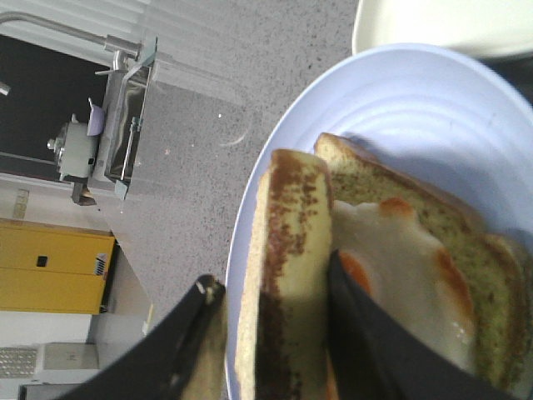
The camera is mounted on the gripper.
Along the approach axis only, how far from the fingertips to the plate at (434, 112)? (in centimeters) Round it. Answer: 8
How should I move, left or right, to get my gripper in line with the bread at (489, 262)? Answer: right
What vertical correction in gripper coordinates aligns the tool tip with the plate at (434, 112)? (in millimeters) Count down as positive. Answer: -40
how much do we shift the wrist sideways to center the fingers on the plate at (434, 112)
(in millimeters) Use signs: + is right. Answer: 69
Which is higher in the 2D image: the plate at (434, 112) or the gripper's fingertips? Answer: the plate at (434, 112)
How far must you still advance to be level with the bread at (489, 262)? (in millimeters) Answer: 15
